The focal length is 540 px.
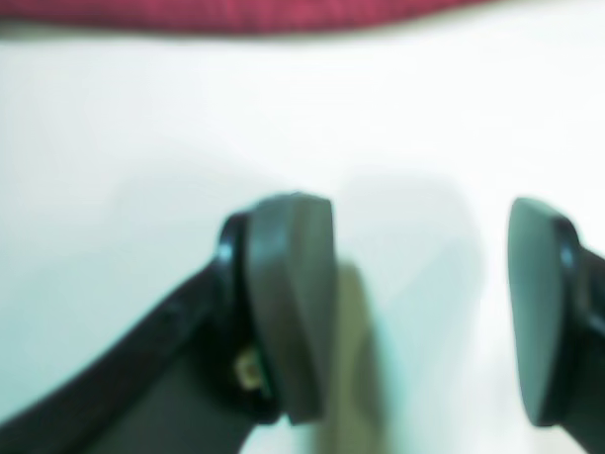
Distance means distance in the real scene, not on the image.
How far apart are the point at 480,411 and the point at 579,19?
0.10 metres

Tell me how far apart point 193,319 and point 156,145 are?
0.208 feet

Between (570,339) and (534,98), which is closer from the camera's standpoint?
(570,339)

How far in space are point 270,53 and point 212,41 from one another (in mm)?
14

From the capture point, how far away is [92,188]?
0.447ft

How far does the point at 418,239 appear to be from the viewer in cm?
12.5

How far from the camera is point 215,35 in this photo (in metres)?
0.14

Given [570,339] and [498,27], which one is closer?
[570,339]

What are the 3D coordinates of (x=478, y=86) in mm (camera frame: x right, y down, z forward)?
(42, -34, 127)

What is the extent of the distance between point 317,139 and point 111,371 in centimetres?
7.4

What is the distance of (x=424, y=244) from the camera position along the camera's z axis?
0.12 metres

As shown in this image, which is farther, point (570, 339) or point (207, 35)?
point (207, 35)

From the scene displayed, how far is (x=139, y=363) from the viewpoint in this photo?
0.244 feet

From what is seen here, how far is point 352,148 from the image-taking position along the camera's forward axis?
12.9cm

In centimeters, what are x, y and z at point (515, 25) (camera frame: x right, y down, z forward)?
(5.2, -4.9, 12.8)

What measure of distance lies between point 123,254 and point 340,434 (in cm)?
6.4

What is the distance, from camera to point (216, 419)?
0.09 metres

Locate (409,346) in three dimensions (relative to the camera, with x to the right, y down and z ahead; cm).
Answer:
(2.5, 2.8, 12.4)

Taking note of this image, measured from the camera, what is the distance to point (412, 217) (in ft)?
0.41

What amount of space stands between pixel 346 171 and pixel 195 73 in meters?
0.04

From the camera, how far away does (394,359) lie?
0.12 m
